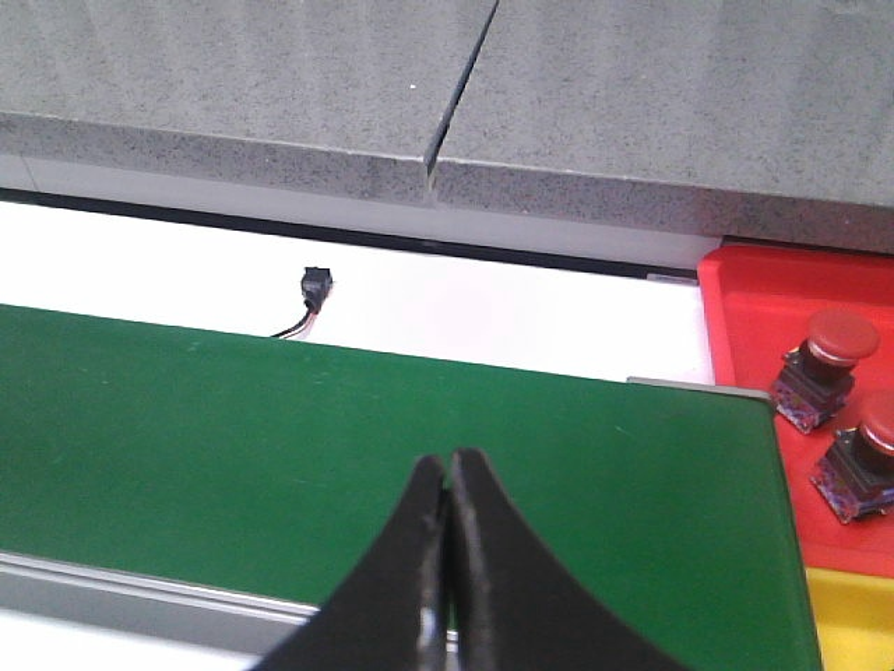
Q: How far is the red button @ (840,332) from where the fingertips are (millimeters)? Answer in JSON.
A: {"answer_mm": 359}
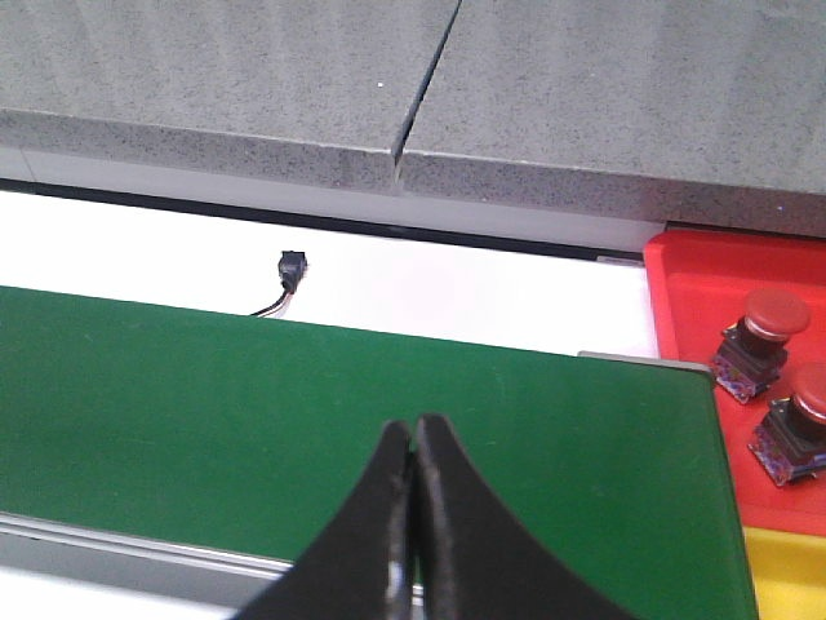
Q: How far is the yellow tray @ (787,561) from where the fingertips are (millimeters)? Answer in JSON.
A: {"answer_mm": 325}
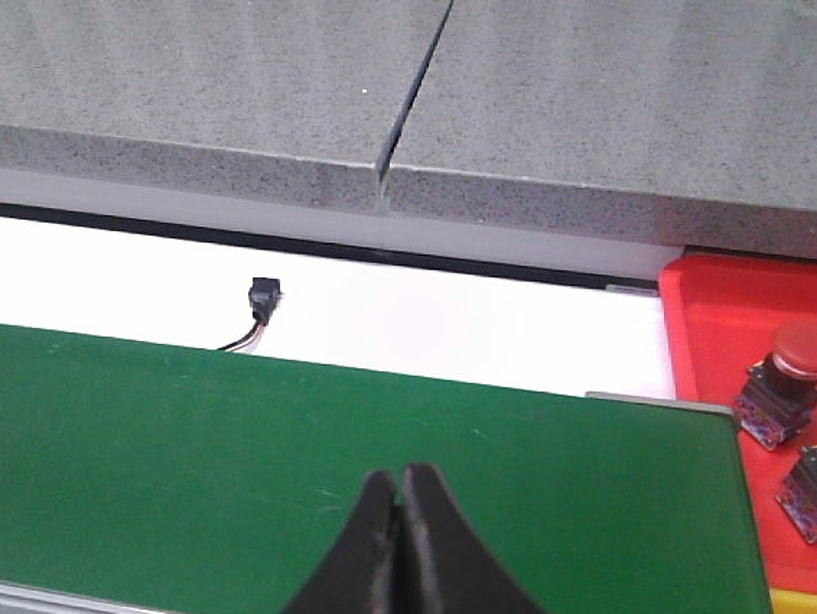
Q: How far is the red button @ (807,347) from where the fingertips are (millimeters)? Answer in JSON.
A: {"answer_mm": 358}
